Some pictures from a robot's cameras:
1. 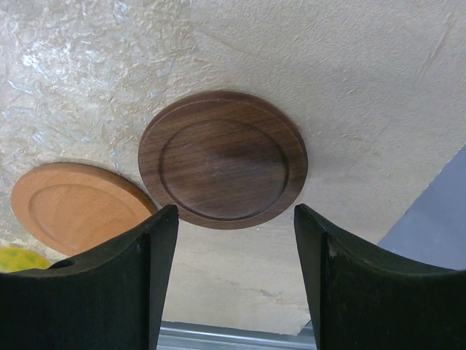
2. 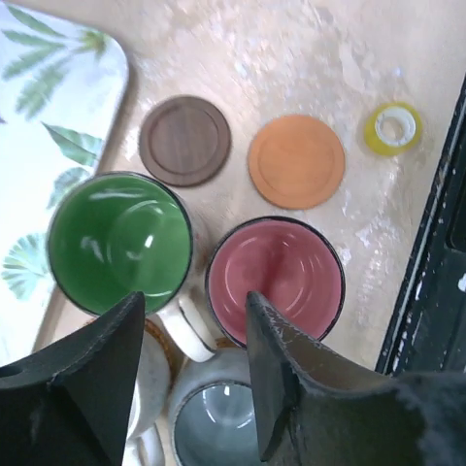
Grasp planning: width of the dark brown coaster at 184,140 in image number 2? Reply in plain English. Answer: Maybe 9.0 centimetres.
